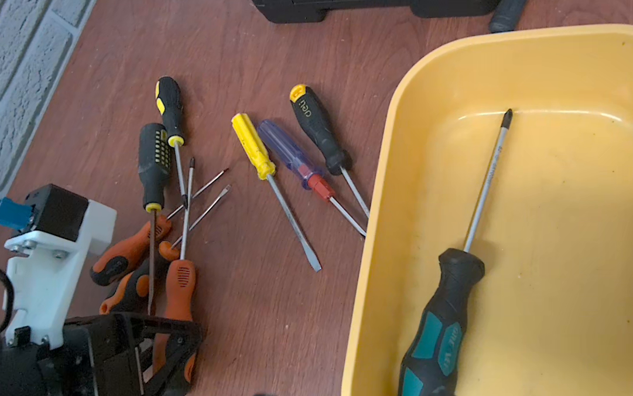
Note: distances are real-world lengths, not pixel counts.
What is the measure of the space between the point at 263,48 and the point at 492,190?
28.2 centimetres

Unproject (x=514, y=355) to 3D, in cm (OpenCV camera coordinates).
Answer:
(11.8, 8.7, 22.4)

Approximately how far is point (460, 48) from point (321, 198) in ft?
0.51

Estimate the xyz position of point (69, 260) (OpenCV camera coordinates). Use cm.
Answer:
(-14.1, 3.4, 24.3)

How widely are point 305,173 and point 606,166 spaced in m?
0.21

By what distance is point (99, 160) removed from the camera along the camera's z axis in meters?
0.49

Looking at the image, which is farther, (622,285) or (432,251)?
(432,251)

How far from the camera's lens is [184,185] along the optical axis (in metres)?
0.41

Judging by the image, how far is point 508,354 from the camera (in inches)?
8.89

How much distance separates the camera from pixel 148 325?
281 mm

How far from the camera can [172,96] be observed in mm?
445

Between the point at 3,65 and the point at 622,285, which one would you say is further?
the point at 3,65

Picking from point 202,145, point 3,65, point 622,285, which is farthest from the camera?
point 3,65

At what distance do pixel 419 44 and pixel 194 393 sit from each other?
12.88 inches

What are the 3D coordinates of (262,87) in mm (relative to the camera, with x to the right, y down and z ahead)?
(-53, -105, 406)

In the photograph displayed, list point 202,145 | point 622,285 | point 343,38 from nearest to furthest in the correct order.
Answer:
point 622,285 < point 343,38 < point 202,145

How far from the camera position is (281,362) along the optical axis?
29.9 centimetres

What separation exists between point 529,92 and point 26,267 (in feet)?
1.08

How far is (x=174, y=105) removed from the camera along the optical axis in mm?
441

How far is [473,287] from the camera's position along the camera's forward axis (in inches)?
9.69

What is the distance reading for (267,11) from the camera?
41.0cm

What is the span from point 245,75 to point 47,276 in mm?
256
